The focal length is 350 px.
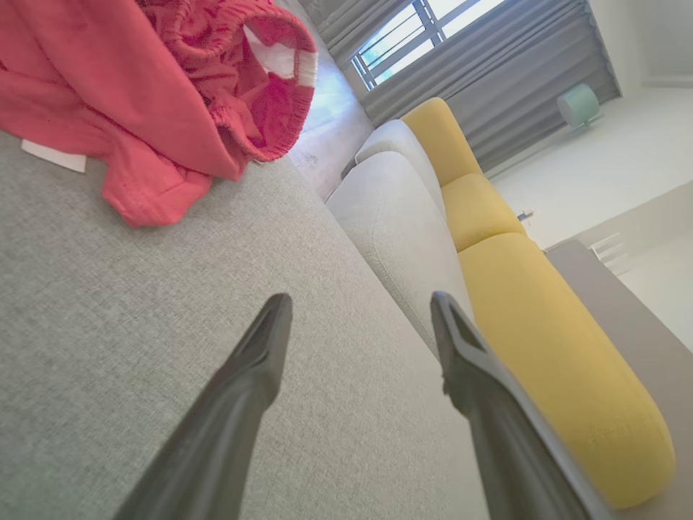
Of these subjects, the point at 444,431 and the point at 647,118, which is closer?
the point at 444,431

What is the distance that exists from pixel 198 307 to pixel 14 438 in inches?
3.62

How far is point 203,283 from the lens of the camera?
20.3 centimetres

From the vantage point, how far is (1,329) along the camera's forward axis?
0.401 ft

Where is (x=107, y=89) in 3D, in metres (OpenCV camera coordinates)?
(-0.107, -0.076, 0.160)

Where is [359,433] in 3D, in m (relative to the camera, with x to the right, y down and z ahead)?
(0.010, 0.128, 0.253)

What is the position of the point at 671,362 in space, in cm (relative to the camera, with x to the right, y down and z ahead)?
(100.1, 31.6, 100.3)

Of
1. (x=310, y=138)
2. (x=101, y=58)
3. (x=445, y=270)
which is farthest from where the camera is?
(x=310, y=138)

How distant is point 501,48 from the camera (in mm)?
3154

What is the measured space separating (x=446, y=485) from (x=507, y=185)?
9.938ft

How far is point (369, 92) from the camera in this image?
349.1cm

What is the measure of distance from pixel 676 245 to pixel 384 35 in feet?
9.759

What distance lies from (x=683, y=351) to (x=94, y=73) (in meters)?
1.484

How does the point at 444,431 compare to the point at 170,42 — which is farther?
the point at 444,431

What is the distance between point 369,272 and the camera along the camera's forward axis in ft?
1.474

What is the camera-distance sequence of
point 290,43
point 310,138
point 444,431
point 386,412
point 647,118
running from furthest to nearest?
point 647,118
point 310,138
point 444,431
point 386,412
point 290,43

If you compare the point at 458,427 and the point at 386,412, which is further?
the point at 458,427

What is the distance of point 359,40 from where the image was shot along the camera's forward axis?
3.307 metres

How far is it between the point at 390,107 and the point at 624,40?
2.075 meters

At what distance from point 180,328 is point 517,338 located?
1.058 metres

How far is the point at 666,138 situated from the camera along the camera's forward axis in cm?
207.3

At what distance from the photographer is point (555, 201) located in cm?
225.4

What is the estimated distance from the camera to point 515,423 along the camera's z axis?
63 mm
